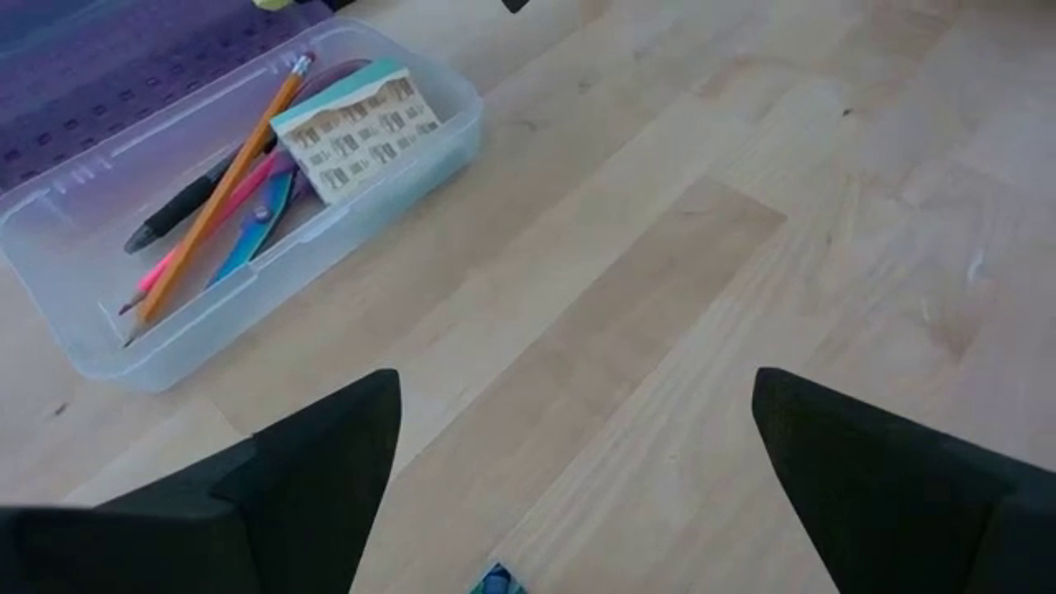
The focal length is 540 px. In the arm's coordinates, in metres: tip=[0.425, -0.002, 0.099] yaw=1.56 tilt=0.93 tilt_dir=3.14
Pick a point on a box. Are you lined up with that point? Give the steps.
Box: at (75, 212)
Where the gripper would land, going straight down: (564, 511)
Error right in the image: about -0.242 m
Error up in the image: about 0.140 m
Image right, in the arm's axes = (cos(yaw), sin(yaw)) = (cos(1.56), sin(1.56)) = (0.011, 1.000)
Image up, in the arm's axes = (-sin(yaw), cos(yaw)) = (-1.000, 0.011)
Move = error right * image right + error up * image up = -0.242 * (0.011, 1.000) + 0.140 * (-1.000, 0.011) = (-0.143, -0.240) m
Goal = tip + move = (0.425, -0.002) + (-0.143, -0.240) = (0.282, -0.242) m
Distance to move = sqrt((-0.143)^2 + (-0.240)^2) = 0.279 m
Lined up (within 0.02 m)? 0.279 >= 0.02, so no
